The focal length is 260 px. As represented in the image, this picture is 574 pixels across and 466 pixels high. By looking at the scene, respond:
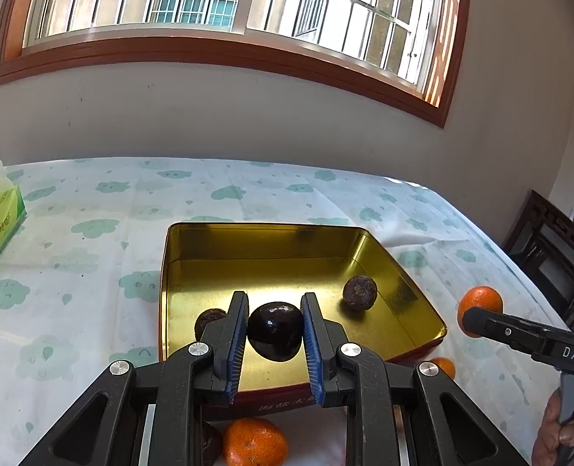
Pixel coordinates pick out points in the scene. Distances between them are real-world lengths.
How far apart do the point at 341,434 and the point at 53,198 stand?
489 mm

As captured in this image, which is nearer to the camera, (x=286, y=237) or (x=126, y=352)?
(x=126, y=352)

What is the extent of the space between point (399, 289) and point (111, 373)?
27.4 centimetres

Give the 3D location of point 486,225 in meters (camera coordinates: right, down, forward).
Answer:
(1.271, -0.044, 1.317)

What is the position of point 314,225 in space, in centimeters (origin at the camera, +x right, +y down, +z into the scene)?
(3.1, -0.8, 30.1)

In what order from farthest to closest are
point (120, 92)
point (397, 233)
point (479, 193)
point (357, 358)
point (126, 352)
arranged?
point (479, 193) → point (120, 92) → point (397, 233) → point (126, 352) → point (357, 358)

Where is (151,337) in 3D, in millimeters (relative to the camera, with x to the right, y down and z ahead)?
(-112, 88, 185)

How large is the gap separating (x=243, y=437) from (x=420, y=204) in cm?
66.6

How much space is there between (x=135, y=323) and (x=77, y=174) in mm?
374

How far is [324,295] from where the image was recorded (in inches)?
11.02

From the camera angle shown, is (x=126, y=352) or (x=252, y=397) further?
(x=126, y=352)

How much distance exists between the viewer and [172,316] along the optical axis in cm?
20.8

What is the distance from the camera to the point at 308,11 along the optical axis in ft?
2.182

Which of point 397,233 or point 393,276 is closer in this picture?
point 393,276

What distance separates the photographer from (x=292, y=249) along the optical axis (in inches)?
12.25

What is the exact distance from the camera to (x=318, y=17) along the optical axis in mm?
686

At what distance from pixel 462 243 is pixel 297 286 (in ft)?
1.443

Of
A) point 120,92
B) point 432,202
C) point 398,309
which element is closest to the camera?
point 398,309

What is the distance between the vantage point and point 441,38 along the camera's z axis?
2.130 ft

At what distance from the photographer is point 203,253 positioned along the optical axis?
273 mm

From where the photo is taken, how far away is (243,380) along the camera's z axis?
0.178 metres

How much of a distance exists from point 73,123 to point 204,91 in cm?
36.4

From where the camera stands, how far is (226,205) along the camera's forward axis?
1.309 feet
